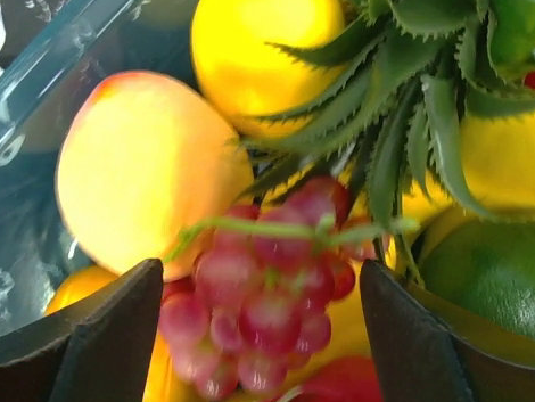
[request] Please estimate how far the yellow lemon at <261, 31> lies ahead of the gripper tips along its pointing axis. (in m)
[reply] 0.075 m forward.
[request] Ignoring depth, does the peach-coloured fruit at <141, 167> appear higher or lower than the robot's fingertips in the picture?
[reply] Higher.
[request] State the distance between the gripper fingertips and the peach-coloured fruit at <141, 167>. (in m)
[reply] Roughly 0.057 m.
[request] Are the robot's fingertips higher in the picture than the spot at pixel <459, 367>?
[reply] Yes.
